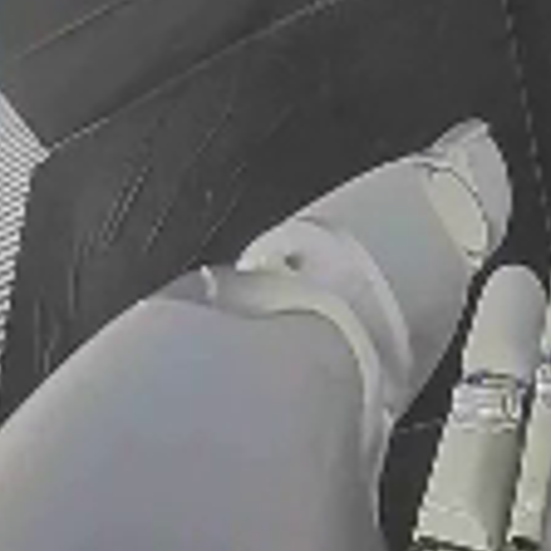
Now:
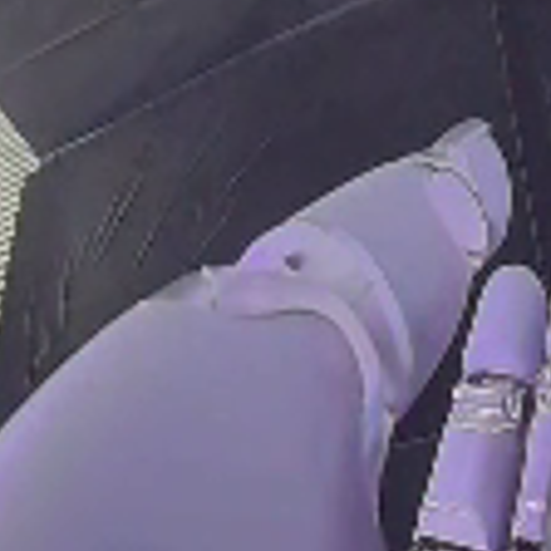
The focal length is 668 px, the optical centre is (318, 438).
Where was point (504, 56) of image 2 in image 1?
[513, 35]
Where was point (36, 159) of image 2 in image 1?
[44, 149]
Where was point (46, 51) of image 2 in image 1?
[52, 41]
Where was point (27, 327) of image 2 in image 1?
[37, 318]
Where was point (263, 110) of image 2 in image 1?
[271, 94]
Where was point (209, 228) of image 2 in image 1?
[218, 214]
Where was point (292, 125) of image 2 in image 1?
[301, 108]
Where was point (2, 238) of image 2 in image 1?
[12, 229]
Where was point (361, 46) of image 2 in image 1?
[369, 27]
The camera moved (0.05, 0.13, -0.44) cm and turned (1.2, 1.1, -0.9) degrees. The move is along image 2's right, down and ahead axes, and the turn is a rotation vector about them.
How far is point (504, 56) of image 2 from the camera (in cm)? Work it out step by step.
In image 1: (513, 35)
Lens distortion: too large to triangulate
Depth by eye ≈ 97.3 cm
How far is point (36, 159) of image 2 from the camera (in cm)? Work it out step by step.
In image 1: (44, 149)
Lens distortion: too large to triangulate
Depth by eye ≈ 142.8 cm
